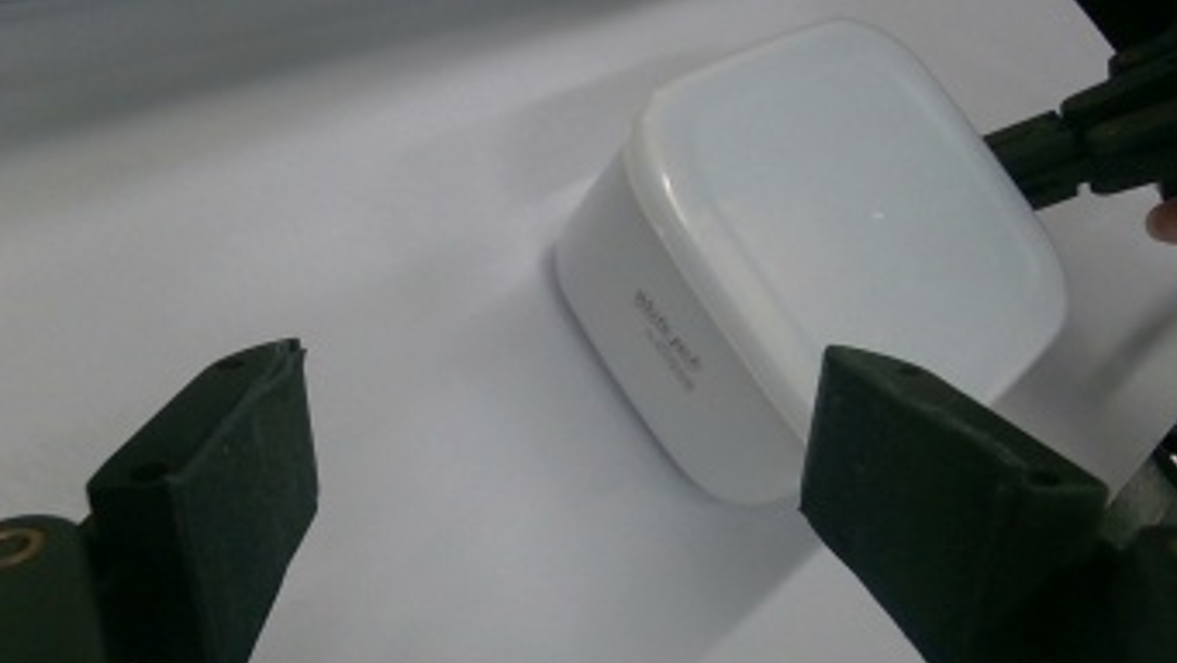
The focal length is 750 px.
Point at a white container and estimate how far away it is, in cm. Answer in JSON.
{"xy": [802, 219], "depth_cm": 18.5}
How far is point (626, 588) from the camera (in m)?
0.21
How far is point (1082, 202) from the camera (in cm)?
36.4
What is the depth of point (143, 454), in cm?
7.6
